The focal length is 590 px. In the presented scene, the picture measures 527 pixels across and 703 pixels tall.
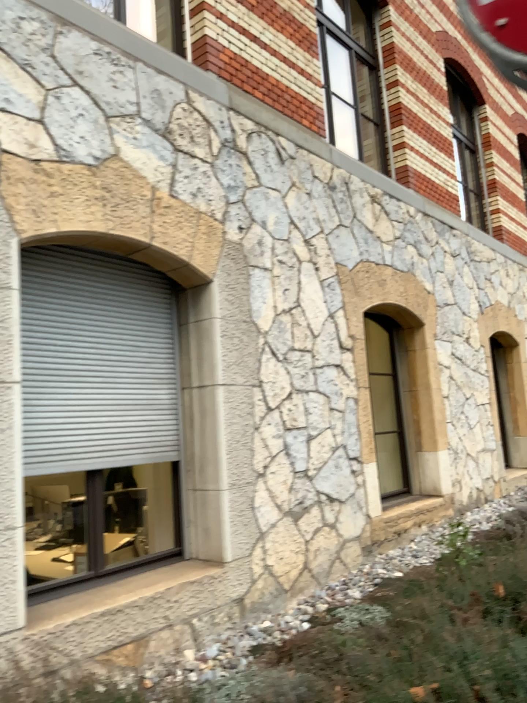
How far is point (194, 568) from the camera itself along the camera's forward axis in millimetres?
3559

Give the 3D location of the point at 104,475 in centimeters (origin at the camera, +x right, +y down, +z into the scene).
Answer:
(-95, 79, 353)

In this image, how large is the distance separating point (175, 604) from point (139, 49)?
3296 millimetres

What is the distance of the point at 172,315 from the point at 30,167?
55.1 inches

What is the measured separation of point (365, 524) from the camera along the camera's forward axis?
4941 mm

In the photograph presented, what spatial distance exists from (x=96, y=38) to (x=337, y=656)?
3.55 m

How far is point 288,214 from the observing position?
4.69 m

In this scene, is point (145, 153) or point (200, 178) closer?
point (145, 153)

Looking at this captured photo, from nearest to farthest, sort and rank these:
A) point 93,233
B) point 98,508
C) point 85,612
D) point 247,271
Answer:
point 85,612 < point 93,233 < point 98,508 < point 247,271

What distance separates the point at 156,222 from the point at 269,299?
1094 millimetres

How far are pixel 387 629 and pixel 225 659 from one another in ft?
2.73

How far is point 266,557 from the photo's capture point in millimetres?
3916

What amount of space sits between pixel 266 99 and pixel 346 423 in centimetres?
271

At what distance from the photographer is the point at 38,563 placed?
10.6 ft

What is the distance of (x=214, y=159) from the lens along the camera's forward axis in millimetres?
4090

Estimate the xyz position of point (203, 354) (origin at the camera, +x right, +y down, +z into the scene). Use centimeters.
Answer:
(-40, 7, 395)

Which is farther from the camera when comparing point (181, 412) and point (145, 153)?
point (181, 412)

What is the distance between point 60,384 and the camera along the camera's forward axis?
3.30 metres

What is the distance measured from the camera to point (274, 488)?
4078 millimetres

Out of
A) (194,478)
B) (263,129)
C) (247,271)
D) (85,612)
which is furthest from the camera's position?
(263,129)

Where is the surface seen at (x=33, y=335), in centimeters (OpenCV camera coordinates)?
(-123, -5, 314)

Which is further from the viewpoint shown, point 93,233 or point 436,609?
point 93,233

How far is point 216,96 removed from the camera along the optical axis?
417 centimetres
